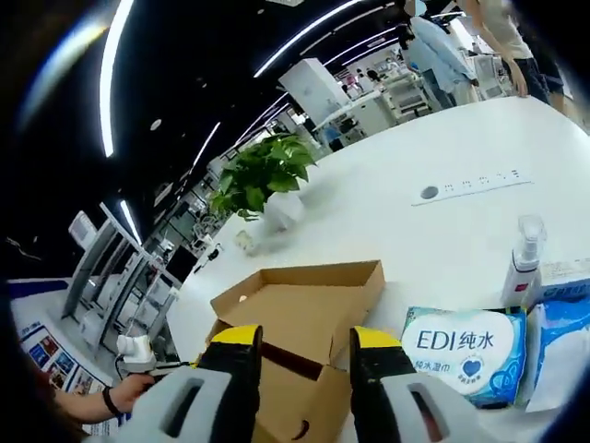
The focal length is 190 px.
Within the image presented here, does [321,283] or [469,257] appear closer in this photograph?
[469,257]

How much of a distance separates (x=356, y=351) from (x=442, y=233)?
0.911 feet

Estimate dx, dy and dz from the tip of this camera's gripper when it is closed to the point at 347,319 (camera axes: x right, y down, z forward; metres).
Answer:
(0.032, 0.031, 0.061)

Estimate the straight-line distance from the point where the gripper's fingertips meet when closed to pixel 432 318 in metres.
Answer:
0.110

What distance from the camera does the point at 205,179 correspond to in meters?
5.477

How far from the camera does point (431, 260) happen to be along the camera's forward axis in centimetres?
24.7

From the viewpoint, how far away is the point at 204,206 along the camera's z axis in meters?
5.452

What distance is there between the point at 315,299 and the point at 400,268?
14.4cm

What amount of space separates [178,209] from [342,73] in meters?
6.469

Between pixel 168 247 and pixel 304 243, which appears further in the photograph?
pixel 168 247

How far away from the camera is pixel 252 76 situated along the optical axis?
3.062 m

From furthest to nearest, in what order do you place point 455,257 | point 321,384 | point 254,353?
point 455,257, point 321,384, point 254,353

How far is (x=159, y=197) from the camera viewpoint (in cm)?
425.5

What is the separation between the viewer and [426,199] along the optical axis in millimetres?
334

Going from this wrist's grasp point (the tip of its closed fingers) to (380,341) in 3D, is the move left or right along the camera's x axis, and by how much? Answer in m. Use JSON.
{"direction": "right", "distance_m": 0.026}

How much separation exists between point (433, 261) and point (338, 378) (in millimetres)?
209

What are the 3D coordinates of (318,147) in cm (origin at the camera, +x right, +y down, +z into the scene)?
(30.4, -221.6, 440.4)

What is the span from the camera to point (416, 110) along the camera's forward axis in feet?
6.840

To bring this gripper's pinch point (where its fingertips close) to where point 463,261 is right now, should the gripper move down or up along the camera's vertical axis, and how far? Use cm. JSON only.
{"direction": "up", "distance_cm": 2.2}

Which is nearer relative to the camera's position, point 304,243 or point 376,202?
point 376,202

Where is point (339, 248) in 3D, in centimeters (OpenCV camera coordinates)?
(7.2, 2.4, 41.3)

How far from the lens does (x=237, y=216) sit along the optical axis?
152.2 cm

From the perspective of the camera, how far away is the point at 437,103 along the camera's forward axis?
1748 millimetres

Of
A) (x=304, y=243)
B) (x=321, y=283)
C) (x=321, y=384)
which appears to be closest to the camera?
(x=321, y=384)

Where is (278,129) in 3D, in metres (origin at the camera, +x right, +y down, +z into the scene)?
(-0.819, -3.247, 5.173)

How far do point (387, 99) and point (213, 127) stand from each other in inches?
163.95

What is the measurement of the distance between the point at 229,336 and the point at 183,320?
3.029ft
